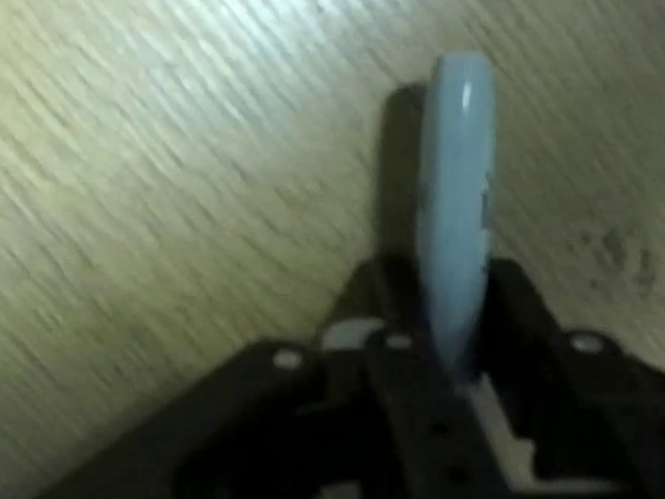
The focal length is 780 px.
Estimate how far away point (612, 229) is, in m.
0.18
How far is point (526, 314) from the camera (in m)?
0.14
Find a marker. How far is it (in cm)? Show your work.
Position in the image: (458, 161)
Endpoints: (416, 215), (488, 218)
Apparent size = √((488 - 416)² + (218 - 215)²) = 72 px
True size ≈ 1.4 cm
Depth = focal length × true size / apparent size = 780 × 1.4 / 72 = 15.2 cm
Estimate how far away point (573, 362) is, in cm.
12.2
